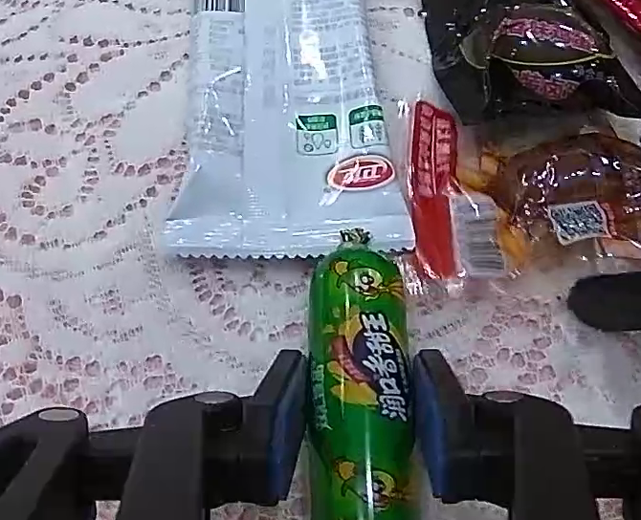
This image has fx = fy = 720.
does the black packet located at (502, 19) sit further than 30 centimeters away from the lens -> No
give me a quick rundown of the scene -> A black gripper has its jaws on either side of a green sausage-shaped package with a cartoon print. Behind it, a pale packet and some other packaged food lie on a white lacy cloth with a pinkish-brown pattern.
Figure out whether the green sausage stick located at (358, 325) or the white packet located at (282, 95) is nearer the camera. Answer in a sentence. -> From the camera's viewpoint, the closer of the white packet located at (282, 95) and the green sausage stick located at (358, 325) is the green sausage stick.
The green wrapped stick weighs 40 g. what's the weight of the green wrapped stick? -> The green wrapped stick weighs 40 g.
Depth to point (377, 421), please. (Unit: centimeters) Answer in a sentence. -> From the lens, point (377, 421) is about 13.3 centimeters away.
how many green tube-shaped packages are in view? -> There is one green tube-shaped package.
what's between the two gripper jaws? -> a green wrapped stick
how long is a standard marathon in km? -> A standard marathon is about 42.2 km long.
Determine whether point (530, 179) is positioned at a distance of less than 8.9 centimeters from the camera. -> No
